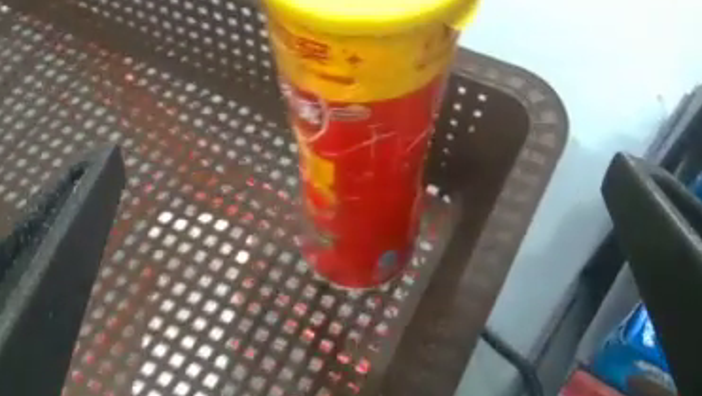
Measured in 3D, the distance from point column 614, row 328 to point column 678, row 362 is 48.3 centimetres.
The camera is separated from point column 614, row 328 by 54.6 centimetres.
In camera coordinates, point column 678, row 362 has a depth of 10.3 centimetres.
Between point column 672, row 290 and point column 0, row 364, the one more in the foreground is point column 0, row 364.
